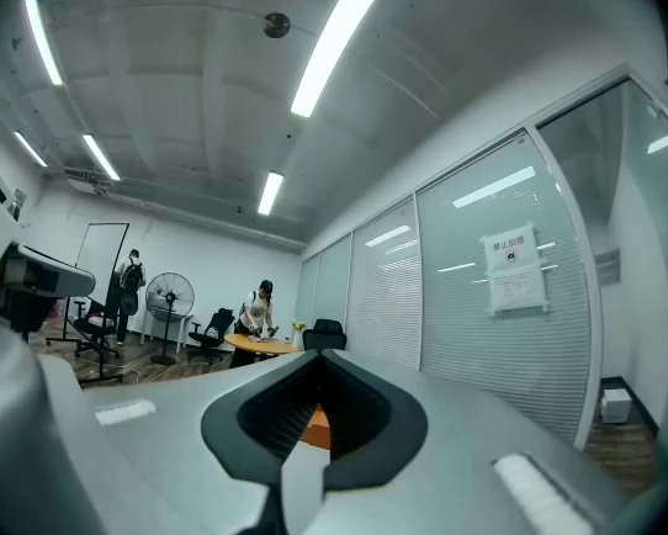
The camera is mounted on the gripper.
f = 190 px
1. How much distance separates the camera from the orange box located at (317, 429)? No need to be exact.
0.5 meters.
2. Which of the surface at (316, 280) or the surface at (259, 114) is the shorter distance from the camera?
The surface at (259, 114).
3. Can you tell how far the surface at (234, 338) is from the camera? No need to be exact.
1.9 meters.
